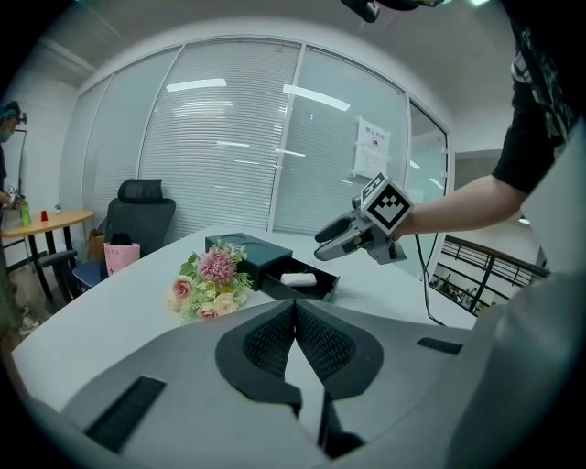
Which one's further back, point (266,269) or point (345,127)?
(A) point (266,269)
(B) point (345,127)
(B) point (345,127)
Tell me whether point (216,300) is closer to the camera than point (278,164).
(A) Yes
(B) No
(A) Yes
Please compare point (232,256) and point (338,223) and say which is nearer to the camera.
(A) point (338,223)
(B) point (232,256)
(B) point (232,256)
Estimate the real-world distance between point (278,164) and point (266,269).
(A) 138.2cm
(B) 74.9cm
(B) 74.9cm
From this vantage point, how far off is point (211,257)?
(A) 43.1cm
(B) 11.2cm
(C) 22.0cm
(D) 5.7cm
(C) 22.0cm
